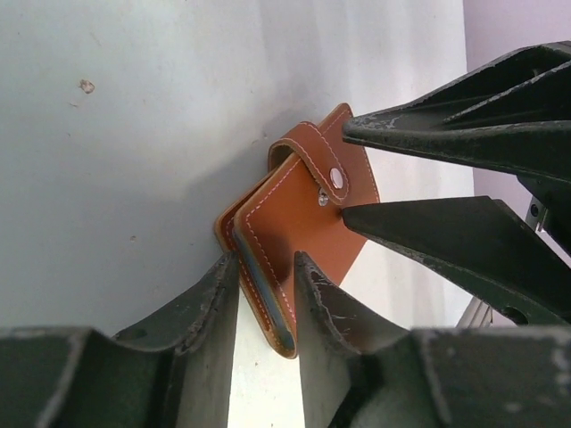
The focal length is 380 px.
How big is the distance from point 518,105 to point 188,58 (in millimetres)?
119

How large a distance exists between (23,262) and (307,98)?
151 millimetres

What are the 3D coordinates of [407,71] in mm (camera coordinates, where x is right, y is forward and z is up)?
(102, 326, 119)

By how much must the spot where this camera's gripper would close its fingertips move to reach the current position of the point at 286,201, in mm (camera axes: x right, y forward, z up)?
(8, 2, 23)

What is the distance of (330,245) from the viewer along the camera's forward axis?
0.587 feet

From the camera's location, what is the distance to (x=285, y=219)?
15.0cm

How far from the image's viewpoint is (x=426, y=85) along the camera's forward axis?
367mm

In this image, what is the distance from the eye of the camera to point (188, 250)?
136 millimetres

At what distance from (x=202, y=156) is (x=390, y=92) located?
0.200m

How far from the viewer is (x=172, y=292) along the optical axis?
13.0 centimetres

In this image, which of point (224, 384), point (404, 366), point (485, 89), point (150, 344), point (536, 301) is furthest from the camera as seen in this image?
point (485, 89)

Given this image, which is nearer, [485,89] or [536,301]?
[536,301]

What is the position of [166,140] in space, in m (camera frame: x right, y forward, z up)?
(-0.041, 0.130, 0.025)

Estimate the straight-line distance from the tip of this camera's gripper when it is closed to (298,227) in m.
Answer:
0.020

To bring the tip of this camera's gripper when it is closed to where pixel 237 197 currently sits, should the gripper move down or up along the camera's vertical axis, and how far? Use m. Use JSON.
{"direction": "up", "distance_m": 0.025}

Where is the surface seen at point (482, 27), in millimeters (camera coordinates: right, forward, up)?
(273, 541, 260)

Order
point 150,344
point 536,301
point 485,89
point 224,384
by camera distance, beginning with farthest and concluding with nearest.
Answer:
point 485,89
point 536,301
point 224,384
point 150,344

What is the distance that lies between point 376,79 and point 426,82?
0.121 meters

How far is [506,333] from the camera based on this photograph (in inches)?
1.31

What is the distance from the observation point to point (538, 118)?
13.7 centimetres

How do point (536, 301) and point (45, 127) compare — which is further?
point (536, 301)

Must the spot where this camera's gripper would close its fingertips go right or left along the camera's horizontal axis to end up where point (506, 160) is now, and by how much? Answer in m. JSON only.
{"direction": "right", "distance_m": 0.076}

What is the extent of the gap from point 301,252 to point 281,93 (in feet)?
0.271

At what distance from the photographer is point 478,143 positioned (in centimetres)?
12.5

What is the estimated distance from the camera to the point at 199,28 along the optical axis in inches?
5.59

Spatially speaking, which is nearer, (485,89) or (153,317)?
(153,317)

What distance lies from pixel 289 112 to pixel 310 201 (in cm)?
5.1
